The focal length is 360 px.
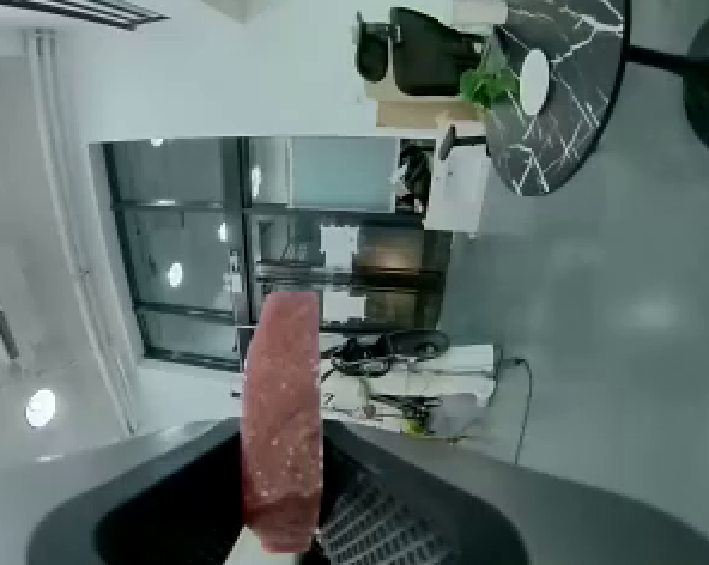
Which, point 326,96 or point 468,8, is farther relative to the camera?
point 326,96

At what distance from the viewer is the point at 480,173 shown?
3.164 meters

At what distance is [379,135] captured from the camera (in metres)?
3.471

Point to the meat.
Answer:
[281,410]

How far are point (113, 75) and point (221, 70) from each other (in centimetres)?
136.5

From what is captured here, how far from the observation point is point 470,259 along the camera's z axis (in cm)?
336.5

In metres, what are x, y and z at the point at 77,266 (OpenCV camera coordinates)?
(-3.630, -0.158, 3.929)

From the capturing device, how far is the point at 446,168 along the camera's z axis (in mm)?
3148

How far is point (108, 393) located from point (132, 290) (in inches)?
75.59

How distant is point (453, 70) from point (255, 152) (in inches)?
118.10

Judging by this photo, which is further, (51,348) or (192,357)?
(192,357)

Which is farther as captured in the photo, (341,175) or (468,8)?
(341,175)

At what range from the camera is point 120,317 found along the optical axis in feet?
15.366

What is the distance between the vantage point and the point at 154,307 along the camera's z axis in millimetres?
5054

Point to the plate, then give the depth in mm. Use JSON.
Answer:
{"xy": [532, 84], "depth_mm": 774}

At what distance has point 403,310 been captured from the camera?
4816mm

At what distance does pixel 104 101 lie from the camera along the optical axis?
3282mm

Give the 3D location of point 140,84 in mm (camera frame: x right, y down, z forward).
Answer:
(-2325, -2196, 3208)

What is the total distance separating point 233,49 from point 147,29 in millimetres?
1047
